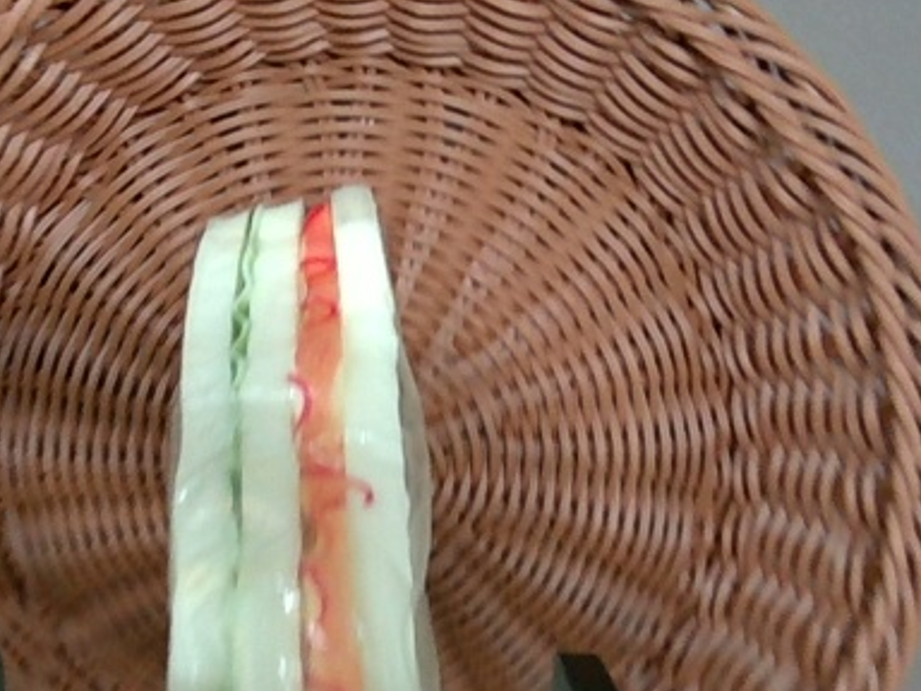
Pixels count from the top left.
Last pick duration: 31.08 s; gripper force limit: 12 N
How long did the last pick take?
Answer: 31.08 s
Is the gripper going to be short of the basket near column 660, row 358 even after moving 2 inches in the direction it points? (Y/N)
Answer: Y
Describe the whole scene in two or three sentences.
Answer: A sandwich with pale bread and layers of green and orange-red filling is in a round brown wicker basket. The basket fills most of the view, with a plain grey surface showing at the upper right. A small dark part, probably of the gripper, shows at the bottom edge.
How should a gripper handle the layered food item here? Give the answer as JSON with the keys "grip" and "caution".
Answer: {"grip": "close gently on its two outer sides", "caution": "avoid squeezing hard, as it looks soft and the filling could be pushed out"}
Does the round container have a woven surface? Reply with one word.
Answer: Yes
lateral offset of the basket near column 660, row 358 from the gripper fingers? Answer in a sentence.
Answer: The arm's lateral step to align the jaws with the basket near column 660, row 358 is 4.0 inches right.
